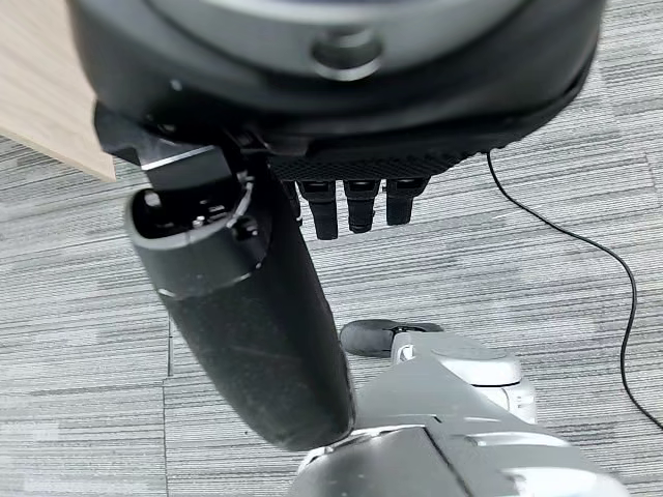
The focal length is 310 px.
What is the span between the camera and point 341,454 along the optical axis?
143 millimetres

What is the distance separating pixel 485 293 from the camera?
590mm

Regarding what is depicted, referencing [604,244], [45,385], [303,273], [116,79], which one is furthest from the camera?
[45,385]

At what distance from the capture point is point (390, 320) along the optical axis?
0.613 meters

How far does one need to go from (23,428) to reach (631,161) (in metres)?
1.465

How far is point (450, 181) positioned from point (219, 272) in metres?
0.637

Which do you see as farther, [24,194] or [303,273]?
[24,194]

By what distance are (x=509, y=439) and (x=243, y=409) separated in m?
0.119

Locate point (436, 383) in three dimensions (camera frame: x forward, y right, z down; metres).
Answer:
(0.223, 0.075, 0.089)

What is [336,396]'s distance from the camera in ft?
0.317

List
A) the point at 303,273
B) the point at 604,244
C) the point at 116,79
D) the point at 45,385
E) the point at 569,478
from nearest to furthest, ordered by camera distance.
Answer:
the point at 116,79 → the point at 303,273 → the point at 569,478 → the point at 604,244 → the point at 45,385

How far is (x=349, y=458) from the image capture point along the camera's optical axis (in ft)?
0.453

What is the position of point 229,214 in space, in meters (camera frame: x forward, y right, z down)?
(0.064, -0.021, -0.009)

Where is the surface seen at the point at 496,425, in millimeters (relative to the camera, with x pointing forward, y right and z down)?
(152, 80, 81)

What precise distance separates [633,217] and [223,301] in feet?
2.478

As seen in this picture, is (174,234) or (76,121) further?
(76,121)

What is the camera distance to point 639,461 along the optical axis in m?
0.520

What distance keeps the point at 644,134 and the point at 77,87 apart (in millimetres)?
1135

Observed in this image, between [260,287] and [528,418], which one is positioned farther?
[528,418]

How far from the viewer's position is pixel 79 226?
79.2 centimetres

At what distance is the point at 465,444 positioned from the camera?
0.135 metres

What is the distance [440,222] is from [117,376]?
800 mm

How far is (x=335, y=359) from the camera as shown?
3.73 inches
